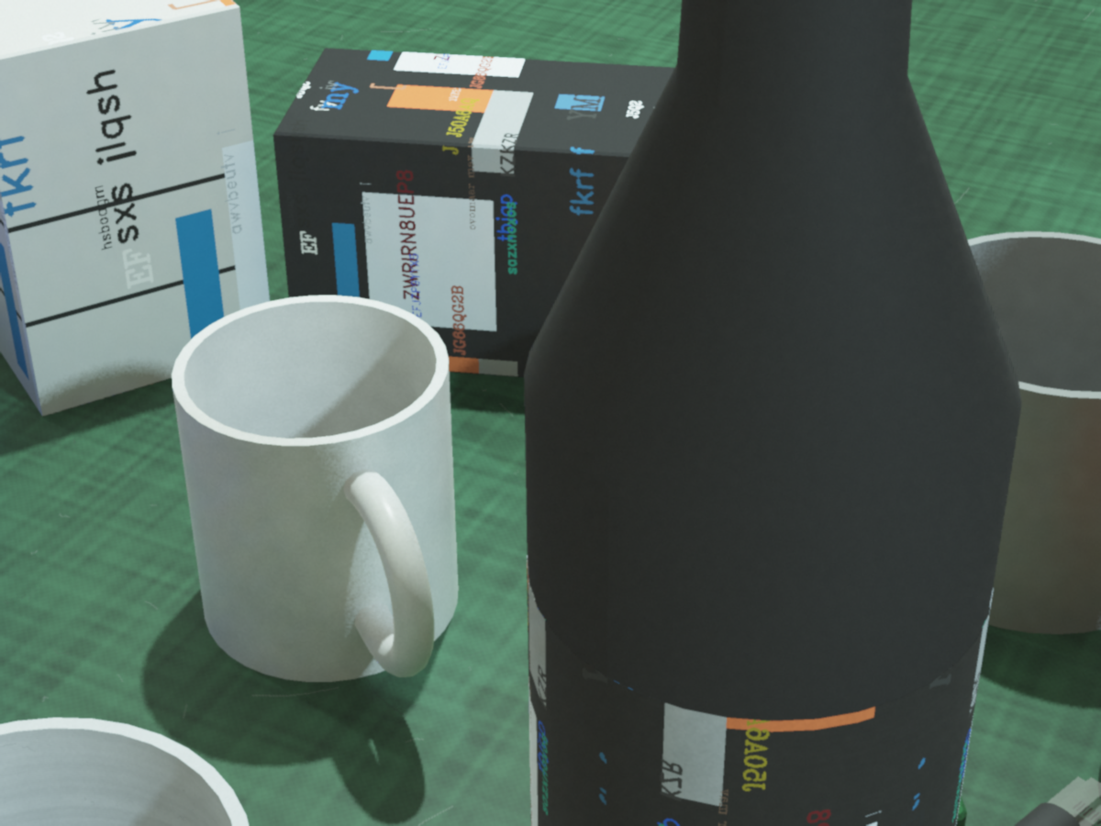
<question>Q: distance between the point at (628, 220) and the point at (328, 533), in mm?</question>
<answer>233 mm</answer>
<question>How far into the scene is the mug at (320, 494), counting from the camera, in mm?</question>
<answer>483 mm</answer>
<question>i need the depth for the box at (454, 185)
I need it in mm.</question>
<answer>601 mm</answer>
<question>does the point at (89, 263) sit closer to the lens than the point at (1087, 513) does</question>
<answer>No</answer>
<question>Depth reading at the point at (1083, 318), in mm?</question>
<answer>567 mm</answer>
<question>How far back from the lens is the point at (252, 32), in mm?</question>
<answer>873 mm</answer>
